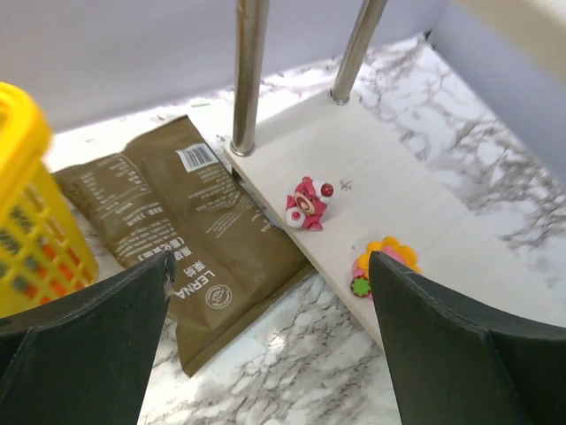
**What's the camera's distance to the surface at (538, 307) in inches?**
~14.8 inches

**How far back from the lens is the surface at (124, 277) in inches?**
~4.4 inches

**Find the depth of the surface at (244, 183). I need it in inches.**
~18.0 inches

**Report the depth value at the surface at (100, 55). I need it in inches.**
~16.2 inches

